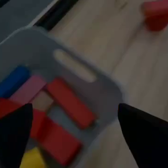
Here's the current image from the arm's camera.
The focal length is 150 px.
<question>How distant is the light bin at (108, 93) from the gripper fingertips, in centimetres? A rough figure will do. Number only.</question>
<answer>6</answer>
